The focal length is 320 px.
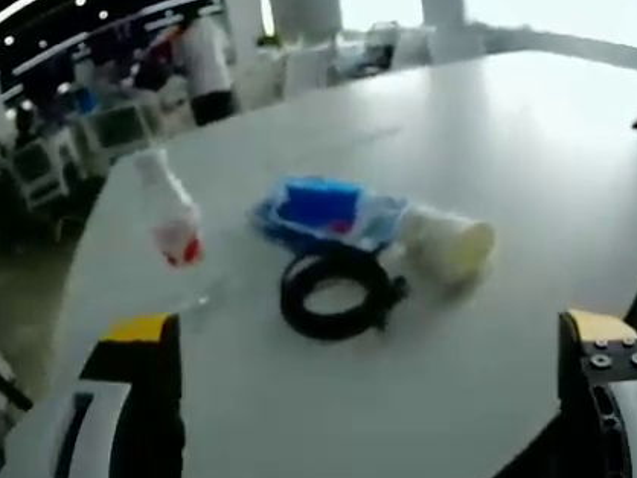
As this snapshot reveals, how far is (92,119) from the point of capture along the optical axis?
1754 millimetres

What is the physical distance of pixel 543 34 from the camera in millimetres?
1649

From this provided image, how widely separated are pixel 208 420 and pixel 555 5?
280.8cm

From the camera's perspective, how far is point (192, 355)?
0.971ft

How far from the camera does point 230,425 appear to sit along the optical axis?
23.1cm

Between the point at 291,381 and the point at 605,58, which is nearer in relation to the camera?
the point at 291,381

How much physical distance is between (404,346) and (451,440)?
9.6 cm

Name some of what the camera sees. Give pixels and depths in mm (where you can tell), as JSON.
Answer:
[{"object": "clear water bottle", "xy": [172, 224]}, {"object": "white paper cup", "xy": [445, 245], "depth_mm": 279}, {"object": "crumpled plastic bag", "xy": [326, 212], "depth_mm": 398}, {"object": "black coiled cable", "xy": [339, 288]}]

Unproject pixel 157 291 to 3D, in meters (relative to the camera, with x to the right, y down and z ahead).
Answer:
(-0.209, 0.075, 0.383)

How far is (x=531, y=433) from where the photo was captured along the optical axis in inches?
6.53

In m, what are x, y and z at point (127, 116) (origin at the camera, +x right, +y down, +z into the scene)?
(-1.340, -0.752, 1.826)

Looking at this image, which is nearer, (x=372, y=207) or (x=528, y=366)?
(x=528, y=366)

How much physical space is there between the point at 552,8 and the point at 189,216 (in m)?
2.690

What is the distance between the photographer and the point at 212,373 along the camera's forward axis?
0.908 ft

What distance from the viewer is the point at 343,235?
37.1 cm

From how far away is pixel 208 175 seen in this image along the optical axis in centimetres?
65.2

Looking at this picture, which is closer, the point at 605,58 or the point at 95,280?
the point at 95,280

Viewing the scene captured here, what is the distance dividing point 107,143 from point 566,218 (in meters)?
2.524
